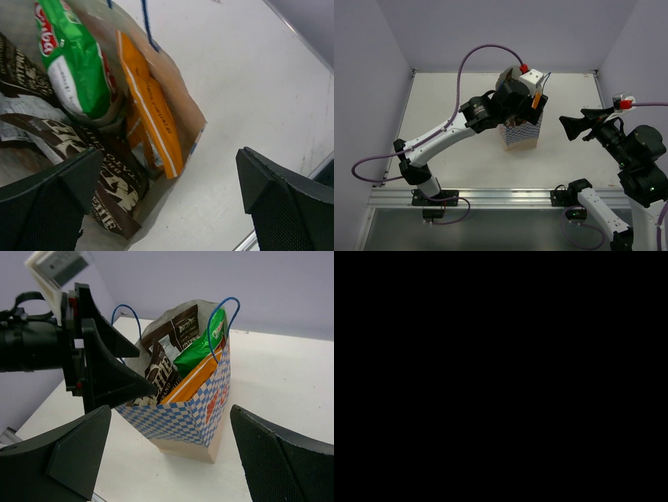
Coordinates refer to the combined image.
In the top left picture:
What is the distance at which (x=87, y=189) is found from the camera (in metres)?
0.129

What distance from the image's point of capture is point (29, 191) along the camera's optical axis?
82mm

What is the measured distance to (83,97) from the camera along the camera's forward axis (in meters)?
0.254

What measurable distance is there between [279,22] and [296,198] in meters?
0.615

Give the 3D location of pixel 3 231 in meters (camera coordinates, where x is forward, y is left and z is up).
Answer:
(0.070, 0.046, -0.030)

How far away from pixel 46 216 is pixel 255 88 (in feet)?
1.697

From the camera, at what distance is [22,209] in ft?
0.254

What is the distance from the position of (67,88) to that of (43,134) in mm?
54

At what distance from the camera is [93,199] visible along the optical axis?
0.247 metres

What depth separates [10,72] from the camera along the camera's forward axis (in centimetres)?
31.4

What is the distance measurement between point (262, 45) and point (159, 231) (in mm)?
469

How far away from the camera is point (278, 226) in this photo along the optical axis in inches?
3.58

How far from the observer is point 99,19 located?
0.303m

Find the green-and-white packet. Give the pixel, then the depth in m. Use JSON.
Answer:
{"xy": [70, 55], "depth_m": 0.272}

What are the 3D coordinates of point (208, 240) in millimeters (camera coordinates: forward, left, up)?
(461, -80, -222)

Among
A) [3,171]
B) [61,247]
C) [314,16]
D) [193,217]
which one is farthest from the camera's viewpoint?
[314,16]

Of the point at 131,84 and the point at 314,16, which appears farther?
the point at 314,16

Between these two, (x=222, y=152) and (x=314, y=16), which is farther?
(x=314, y=16)

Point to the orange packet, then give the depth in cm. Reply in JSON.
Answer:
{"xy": [154, 113], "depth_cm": 25.4}
